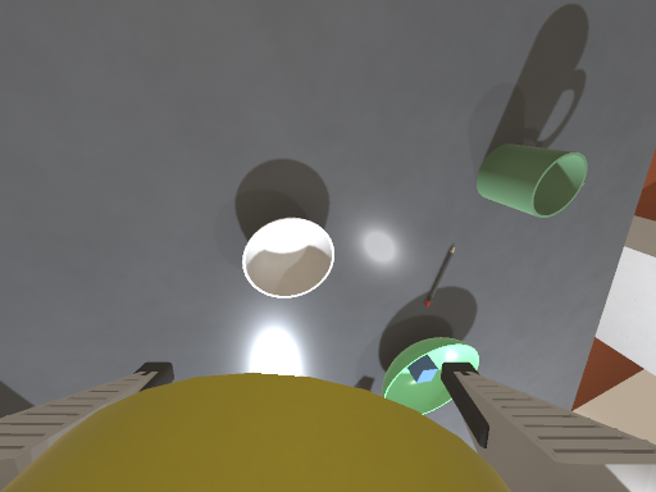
Between the spot at (516,228) and the bowl near (288,258), the greater distance from the camera belongs to the spot at (516,228).
A string stretched from the pencil near (440,277) to the block near (423,369) would measure 18 cm.
distance from the bowl near (288,258) to the mug near (523,173) is roughly 28 cm
The distance between the lens and the spot at (213,369) is 36 cm.
In camera coordinates, the mug near (523,173) has a depth of 28 cm.
The distance of the spot at (555,10) from the spot at (555,50) is about 4 cm.
Between the block near (423,369) and the spot at (119,114), the one closer to the camera is the spot at (119,114).
